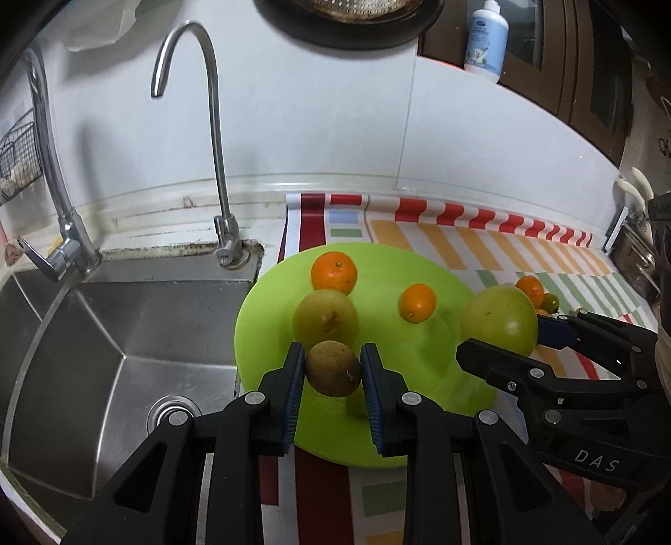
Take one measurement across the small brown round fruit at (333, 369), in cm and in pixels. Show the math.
Real size ≈ 2.6 cm
Opposite edges: (333, 340), (333, 397)
Apparent size = 397 - 340 = 57 px
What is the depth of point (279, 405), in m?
0.078
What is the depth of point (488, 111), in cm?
26.3
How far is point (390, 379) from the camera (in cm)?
9.1
